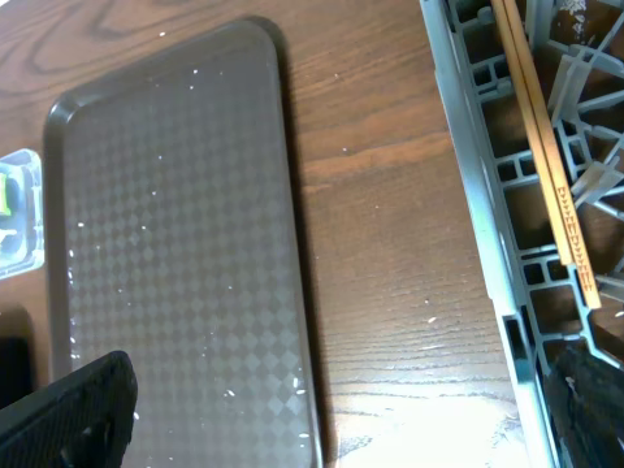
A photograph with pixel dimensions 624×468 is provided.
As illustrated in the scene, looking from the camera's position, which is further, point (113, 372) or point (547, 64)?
point (547, 64)

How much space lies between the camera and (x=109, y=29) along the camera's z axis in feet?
1.51

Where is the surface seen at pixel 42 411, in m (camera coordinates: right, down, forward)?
(-0.044, 0.029, 0.071)

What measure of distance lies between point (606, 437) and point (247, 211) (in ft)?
1.04

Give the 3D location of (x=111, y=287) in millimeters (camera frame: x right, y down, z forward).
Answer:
(-200, 54, 433)

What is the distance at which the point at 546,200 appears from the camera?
24.5cm

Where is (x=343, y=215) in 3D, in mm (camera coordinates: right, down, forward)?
(25, -15, 329)

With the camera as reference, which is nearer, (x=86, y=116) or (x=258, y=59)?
(x=258, y=59)

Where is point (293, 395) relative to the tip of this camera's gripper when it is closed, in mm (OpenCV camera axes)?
(-20, 95, 242)

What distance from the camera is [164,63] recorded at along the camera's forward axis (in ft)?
1.35

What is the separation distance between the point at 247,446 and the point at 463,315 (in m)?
0.21

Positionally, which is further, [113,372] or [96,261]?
[96,261]

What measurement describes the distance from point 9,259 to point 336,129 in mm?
412

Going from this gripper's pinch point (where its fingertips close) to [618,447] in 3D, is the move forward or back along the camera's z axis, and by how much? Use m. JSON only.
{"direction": "back", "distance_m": 0.024}

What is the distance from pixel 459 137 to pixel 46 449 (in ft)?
0.62

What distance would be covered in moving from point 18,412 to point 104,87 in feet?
1.48

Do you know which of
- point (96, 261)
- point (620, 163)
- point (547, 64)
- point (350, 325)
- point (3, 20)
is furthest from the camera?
point (3, 20)

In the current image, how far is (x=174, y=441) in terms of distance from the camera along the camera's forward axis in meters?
0.39

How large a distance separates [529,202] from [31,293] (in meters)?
0.52

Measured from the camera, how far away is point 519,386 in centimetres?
17.8

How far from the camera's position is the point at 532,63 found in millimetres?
251

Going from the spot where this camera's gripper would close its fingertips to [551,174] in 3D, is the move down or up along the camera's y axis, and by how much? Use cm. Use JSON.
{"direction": "up", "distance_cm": 7.0}

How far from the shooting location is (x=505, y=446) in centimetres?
27.0

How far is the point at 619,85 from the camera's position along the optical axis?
242 millimetres

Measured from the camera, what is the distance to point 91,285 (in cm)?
44.6

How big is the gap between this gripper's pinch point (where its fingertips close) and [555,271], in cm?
21.0

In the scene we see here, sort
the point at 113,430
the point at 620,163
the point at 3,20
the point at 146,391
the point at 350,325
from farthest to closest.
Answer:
1. the point at 3,20
2. the point at 146,391
3. the point at 350,325
4. the point at 620,163
5. the point at 113,430
